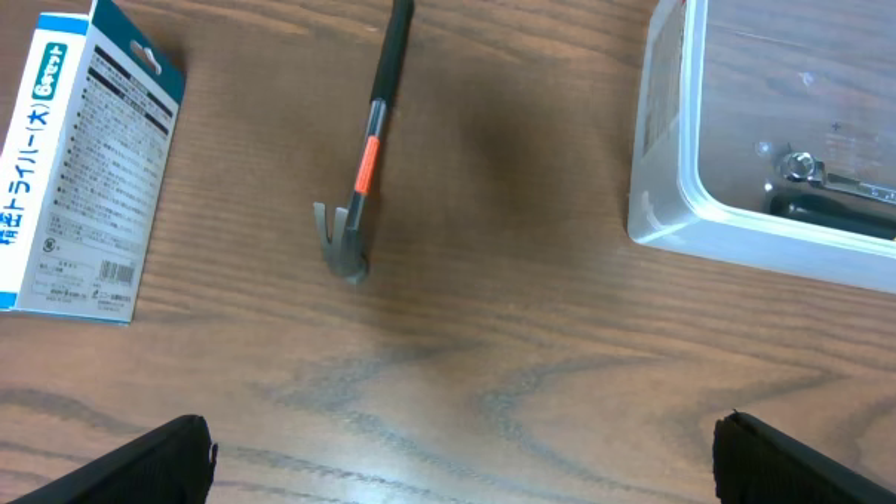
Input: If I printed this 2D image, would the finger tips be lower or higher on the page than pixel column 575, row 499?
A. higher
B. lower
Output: A
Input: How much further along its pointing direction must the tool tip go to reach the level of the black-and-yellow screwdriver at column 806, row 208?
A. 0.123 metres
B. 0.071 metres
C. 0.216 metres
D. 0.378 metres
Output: C
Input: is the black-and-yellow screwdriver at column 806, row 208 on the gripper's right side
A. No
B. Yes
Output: B
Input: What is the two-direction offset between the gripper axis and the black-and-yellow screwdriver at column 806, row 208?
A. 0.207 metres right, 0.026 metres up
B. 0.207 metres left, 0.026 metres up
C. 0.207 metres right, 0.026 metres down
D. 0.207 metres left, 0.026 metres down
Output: C
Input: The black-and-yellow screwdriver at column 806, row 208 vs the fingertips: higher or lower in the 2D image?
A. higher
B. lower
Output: A
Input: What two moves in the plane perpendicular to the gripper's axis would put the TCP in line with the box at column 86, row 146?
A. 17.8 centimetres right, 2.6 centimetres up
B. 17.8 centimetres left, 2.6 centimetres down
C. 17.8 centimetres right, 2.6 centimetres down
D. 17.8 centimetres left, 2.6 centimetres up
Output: D
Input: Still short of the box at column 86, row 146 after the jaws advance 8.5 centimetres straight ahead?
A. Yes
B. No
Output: A
